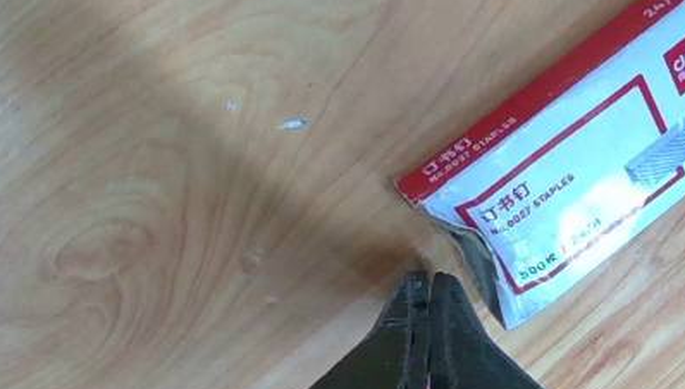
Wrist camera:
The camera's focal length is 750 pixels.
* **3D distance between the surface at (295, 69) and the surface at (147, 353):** 6 centimetres.
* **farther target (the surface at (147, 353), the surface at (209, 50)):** The surface at (147, 353).
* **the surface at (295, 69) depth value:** 12 centimetres.
